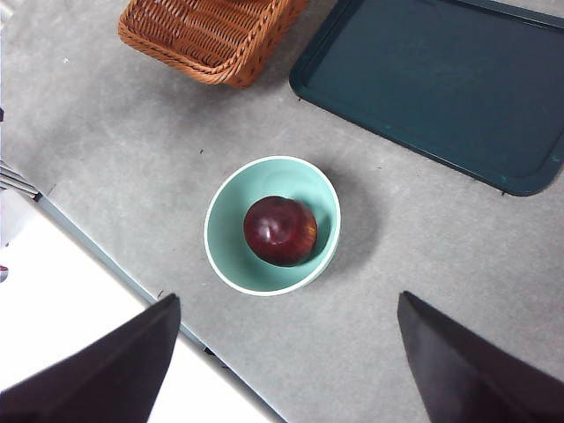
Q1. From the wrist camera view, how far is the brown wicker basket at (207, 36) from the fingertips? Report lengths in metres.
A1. approx 0.441 metres

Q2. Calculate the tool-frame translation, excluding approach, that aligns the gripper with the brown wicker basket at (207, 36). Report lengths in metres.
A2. Move 0.098 metres left and 0.094 metres up.

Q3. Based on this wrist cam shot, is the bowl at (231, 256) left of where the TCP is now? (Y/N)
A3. Y

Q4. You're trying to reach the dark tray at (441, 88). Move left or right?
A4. The answer is right.

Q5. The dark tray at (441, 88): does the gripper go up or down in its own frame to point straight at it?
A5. The gripper should go up.

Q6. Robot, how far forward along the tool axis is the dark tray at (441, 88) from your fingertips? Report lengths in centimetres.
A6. The dark tray at (441, 88): 28.0 centimetres.

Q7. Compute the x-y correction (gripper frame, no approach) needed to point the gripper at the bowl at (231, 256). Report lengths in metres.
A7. Shift 0.051 metres left and 0.092 metres down.

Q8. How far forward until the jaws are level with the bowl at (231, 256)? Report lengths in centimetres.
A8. Around 20.7 centimetres forward.

